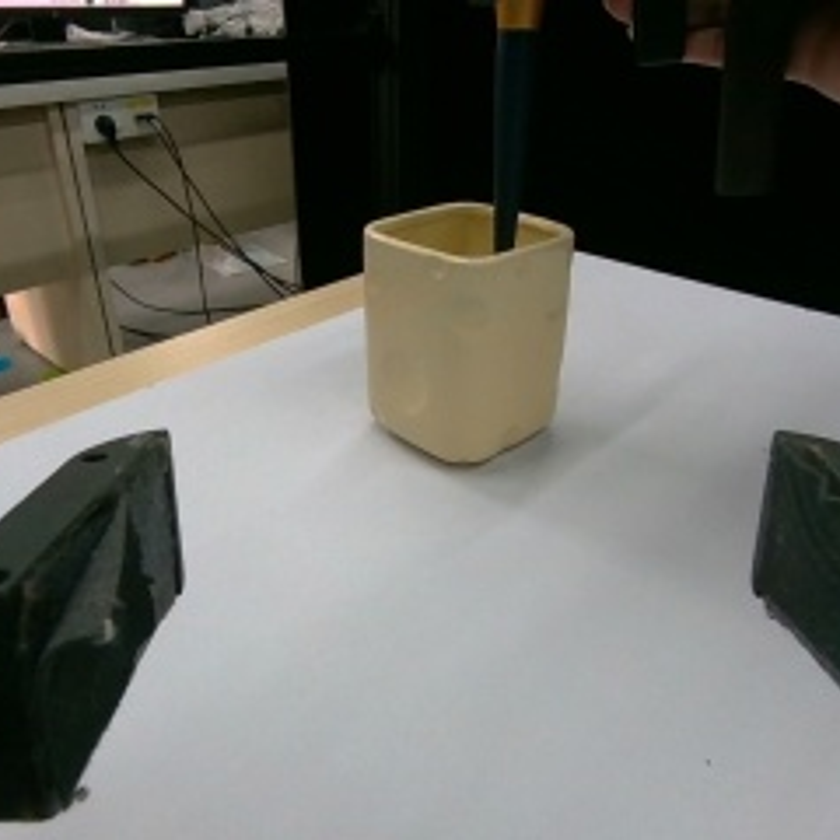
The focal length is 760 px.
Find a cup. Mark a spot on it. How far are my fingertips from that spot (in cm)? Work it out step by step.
Where the fingertips would meet: pixel (473, 469), depth ≈ 11.4 cm
Cup: pixel (463, 306), depth ≈ 33.7 cm
Forward = object depth - fingertip depth = 33.7 - 11.4 = 22.3 cm
Right of the fingertips ≈ 1.4 cm
Down from the fingertips ≈ -5.7 cm
Distance = sqrt(forward^2 + right^2 + down^2) = sqrt(22.3^2 + 1.4^2 + (-5.7)^2) = 23.1 cm
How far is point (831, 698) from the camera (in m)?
0.262
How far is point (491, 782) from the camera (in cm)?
23.3
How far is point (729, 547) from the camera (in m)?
0.333
